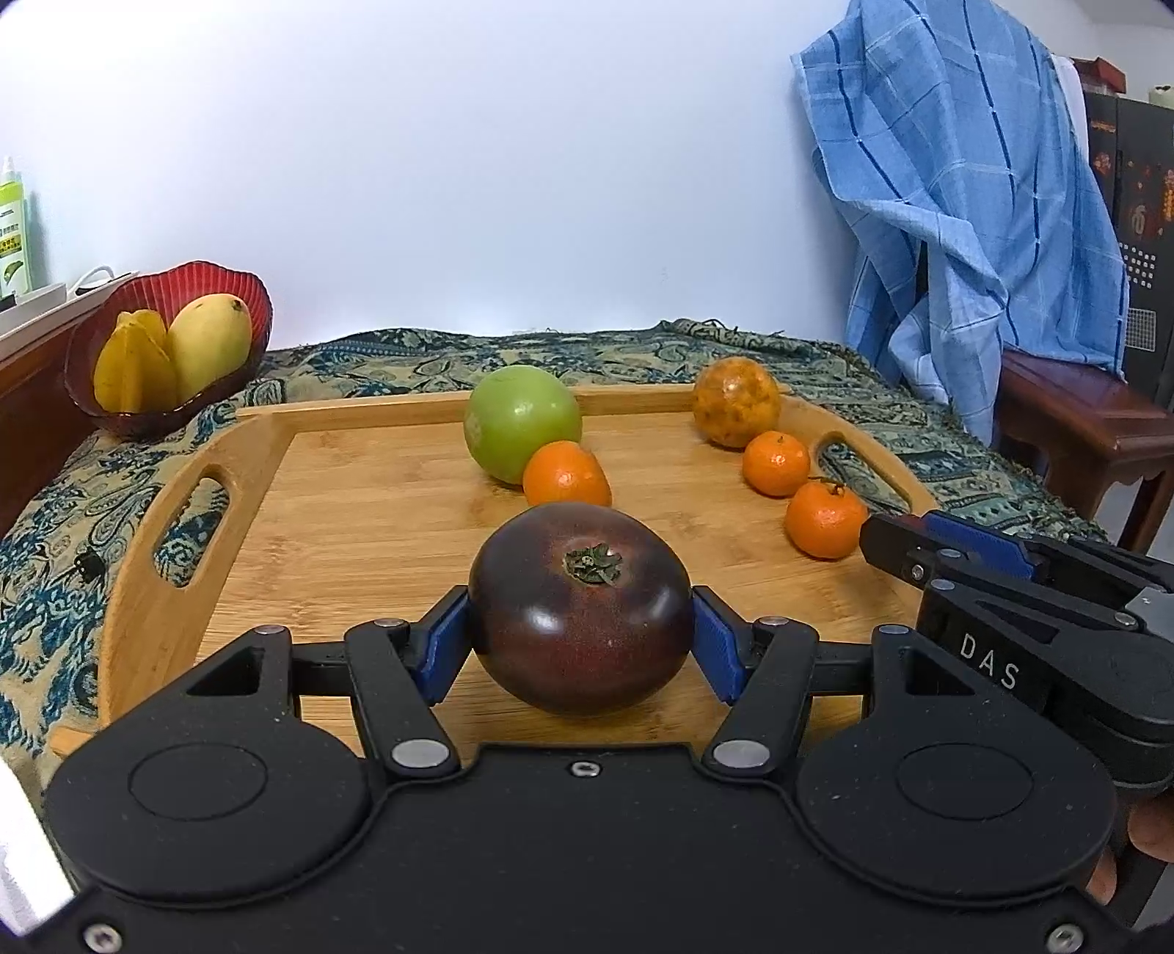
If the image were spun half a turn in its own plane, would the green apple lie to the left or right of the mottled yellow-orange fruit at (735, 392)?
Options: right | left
right
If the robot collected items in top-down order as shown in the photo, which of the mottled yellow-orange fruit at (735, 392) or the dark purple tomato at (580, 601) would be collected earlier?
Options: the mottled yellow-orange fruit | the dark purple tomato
the mottled yellow-orange fruit
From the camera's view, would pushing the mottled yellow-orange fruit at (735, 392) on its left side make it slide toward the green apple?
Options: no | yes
no
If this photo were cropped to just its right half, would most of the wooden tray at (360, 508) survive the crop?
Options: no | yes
no
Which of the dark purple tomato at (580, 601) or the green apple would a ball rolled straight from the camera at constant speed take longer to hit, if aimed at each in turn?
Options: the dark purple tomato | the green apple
the green apple
